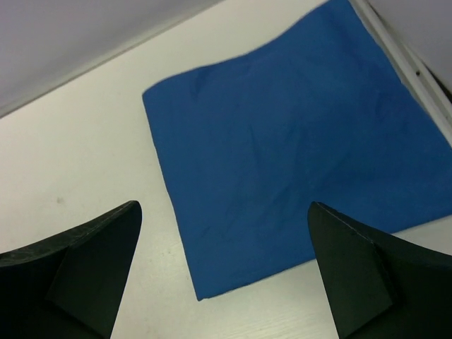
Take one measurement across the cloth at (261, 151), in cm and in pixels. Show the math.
Actual size ≈ 38.0 cm
Opposite edges: (166, 185), (413, 99)
Size in the image = √((413 - 166)² + (185 - 99)²) = 262 px
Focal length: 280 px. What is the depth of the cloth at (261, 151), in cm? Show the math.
Distance from the camera = focal length · actual size / size in the image = 280 · 38.0 / 262 = 40.6 cm
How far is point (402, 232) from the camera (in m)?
0.359
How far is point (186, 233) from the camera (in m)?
0.425
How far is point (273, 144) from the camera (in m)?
0.407
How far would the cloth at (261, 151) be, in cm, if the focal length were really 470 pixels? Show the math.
Distance from the camera = focal length · actual size / size in the image = 470 · 38.0 / 262 = 68.2 cm
